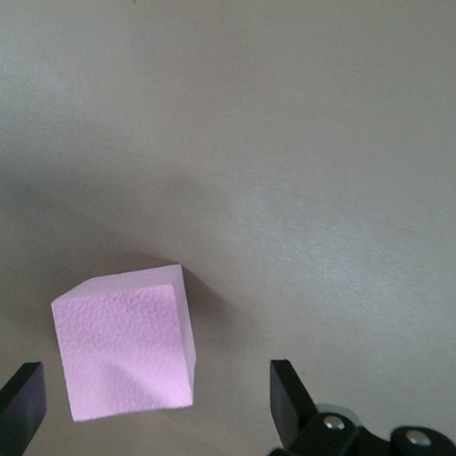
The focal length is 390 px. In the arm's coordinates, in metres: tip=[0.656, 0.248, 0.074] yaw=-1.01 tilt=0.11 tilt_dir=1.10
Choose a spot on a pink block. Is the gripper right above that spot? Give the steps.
Pink block: pixel (127, 355)
Where the gripper would land: (160, 359)
Gap right in the picture ≈ -0.015 m
Gap up in the picture ≈ 0.001 m
Picture right, in the arm's axes = (cos(yaw), sin(yaw)) = (cos(-1.01), sin(-1.01)) = (0.532, -0.847)
Picture up, in the arm's axes = (-sin(yaw), cos(yaw)) = (0.847, 0.532)
Move = gap right × picture right + gap up × picture up = -0.015 × (0.532, -0.847) + 0.001 × (0.847, 0.532) = (-0.007, 0.013) m
Target = tip + move = (0.656, 0.248) + (-0.007, 0.013) = (0.649, 0.261) m
Length of the move = √((-0.007)² + 0.013²) = 0.015 m
Lined up (within 0.02 m)? 0.015 < 0.02, so yes
